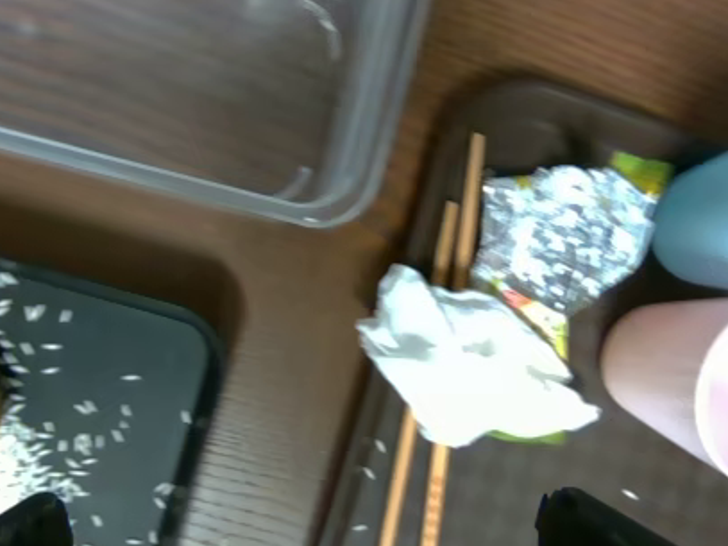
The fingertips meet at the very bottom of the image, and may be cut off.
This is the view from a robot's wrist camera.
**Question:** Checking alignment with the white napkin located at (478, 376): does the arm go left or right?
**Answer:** Going by the photo, right.

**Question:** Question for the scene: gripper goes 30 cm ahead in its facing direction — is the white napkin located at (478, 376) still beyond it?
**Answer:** No.

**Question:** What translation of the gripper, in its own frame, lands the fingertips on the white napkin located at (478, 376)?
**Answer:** Move the gripper 7.6 cm to the right, 6.4 cm down and 14.7 cm forward.

